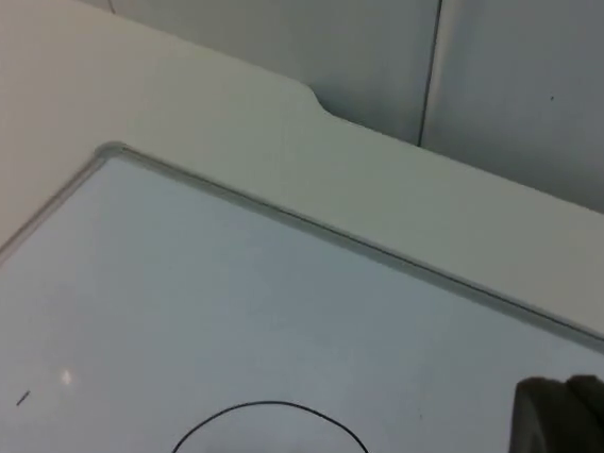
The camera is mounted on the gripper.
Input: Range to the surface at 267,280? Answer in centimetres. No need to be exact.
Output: 52 centimetres
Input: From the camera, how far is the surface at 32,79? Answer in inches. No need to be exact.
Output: 27 inches
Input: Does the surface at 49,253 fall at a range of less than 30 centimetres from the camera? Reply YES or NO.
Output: NO
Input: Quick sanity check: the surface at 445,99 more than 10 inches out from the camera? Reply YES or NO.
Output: YES
